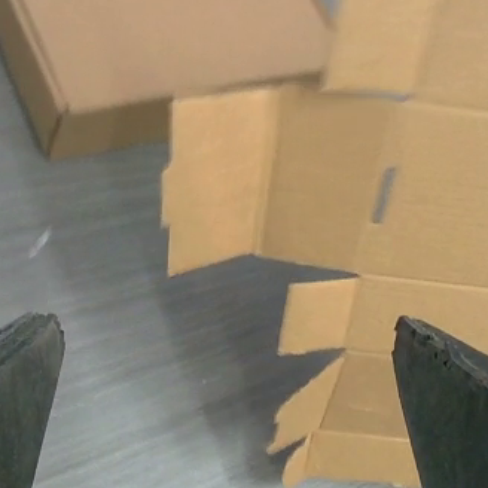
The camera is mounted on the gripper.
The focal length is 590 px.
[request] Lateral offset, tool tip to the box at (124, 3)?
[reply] 7.5 cm to the left.
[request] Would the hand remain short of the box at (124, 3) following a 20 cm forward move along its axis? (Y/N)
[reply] Y.
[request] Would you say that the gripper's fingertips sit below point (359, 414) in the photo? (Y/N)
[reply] N.
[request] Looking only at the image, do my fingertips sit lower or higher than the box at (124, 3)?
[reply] Lower.
